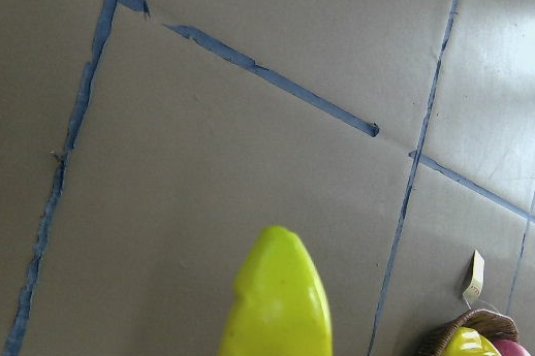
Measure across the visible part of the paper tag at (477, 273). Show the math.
Real size ≈ 7.1 cm
Edges: (469, 302), (482, 256)
Apparent size = √((482 - 469)² + (302 - 256)²) = 48 px
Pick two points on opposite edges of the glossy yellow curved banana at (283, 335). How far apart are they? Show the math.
Real size ≈ 3.3 cm
Edges: (226, 328), (330, 341)
Apparent size = √((330 - 226)² + (341 - 328)²) = 105 px
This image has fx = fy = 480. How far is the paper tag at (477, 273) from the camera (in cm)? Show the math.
Distance = focal length × real size / apparent size = 480 × 7.1 / 48 = 71.0 cm
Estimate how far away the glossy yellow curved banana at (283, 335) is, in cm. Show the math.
Distance = focal length × real size / apparent size = 480 × 3.3 / 105 = 15.1 cm
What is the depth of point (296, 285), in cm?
14.5
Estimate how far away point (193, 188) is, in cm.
36.0
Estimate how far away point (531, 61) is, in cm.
73.7
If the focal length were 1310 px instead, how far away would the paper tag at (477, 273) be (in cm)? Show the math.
Distance = focal length × real size / apparent size = 1310 × 7.1 / 48 = 193.8 cm
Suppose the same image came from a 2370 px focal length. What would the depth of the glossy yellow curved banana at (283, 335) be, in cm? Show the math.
Distance = focal length × real size / apparent size = 2370 × 3.3 / 105 = 74.5 cm
